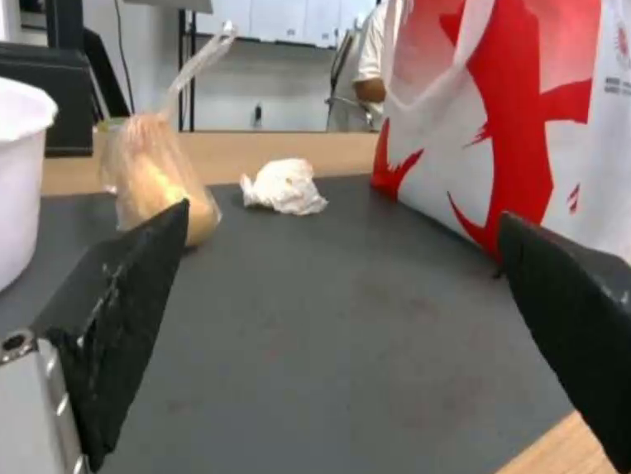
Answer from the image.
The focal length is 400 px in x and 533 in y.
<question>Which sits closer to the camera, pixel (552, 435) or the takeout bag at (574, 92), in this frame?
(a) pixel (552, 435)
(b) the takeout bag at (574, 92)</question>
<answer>a</answer>
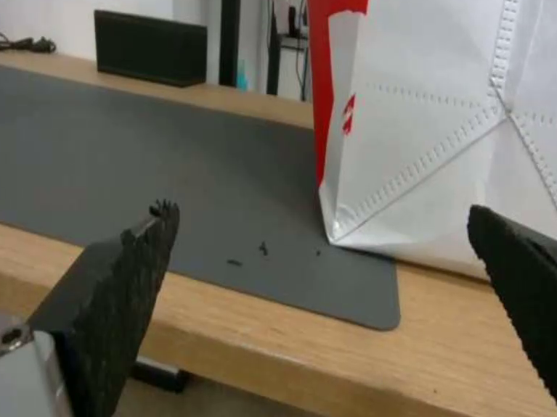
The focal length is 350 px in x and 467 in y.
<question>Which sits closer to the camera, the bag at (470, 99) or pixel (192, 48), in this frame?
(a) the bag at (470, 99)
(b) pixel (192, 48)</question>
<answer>a</answer>
